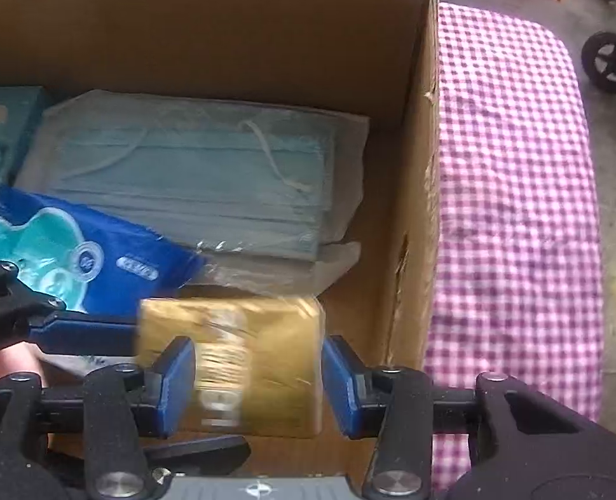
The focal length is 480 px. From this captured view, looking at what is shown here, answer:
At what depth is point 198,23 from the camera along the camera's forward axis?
0.224 m

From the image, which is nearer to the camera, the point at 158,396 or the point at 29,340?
the point at 158,396

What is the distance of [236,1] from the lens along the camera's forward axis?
20.8 cm

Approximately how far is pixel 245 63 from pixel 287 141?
50 millimetres

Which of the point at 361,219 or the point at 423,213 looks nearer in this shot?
the point at 423,213

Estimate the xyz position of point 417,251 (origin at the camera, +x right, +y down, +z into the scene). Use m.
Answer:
(0.039, 0.001, 0.166)

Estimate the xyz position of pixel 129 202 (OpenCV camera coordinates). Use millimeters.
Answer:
(-102, -27, 260)

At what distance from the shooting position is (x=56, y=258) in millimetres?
220

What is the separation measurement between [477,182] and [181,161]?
180mm

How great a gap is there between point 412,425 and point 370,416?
2.1cm

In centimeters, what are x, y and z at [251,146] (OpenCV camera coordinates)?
(-3.2, -5.8, 26.4)

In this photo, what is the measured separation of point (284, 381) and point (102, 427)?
0.082 meters

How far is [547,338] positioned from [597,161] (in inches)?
29.50

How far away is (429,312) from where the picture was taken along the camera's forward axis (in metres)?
0.147

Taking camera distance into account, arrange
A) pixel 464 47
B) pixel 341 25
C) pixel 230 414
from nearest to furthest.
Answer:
pixel 230 414 < pixel 341 25 < pixel 464 47

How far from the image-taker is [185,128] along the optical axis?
0.270 metres

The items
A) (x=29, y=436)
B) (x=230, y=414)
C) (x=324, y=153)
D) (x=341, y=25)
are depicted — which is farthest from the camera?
(x=324, y=153)

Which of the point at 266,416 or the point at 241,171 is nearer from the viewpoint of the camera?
the point at 266,416

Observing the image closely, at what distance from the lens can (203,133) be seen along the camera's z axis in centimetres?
26.8

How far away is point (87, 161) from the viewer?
0.271 metres

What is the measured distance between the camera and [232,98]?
10.84 inches

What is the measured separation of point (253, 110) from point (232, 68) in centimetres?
2.9

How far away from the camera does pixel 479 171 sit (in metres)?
0.284
